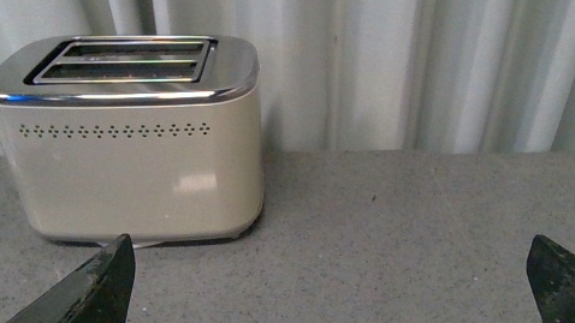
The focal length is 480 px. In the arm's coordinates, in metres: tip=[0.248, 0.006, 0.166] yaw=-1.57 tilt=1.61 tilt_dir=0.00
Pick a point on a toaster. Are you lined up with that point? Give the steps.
Toaster: pixel (131, 151)
Spot straight below the gripper: below the picture
Error right in the picture: about -0.149 m
Error up in the picture: about 0.301 m
Picture right, in the arm's axes = (cos(yaw), sin(yaw)) = (cos(-1.57), sin(-1.57)) = (0.001, -1.000)
Picture up, in the arm's axes = (-sin(yaw), cos(yaw)) = (1.000, 0.001)
Move = error right * picture right + error up * picture up = -0.149 * (0.001, -1.000) + 0.301 * (1.000, 0.001) = (0.301, 0.149) m
Goal = tip + move = (0.248, 0.006) + (0.301, 0.149) = (0.549, 0.155) m
Distance to move = sqrt(0.301^2 + 0.149^2) = 0.336 m
Lined up (within 0.02 m)? 0.336 >= 0.02, so no
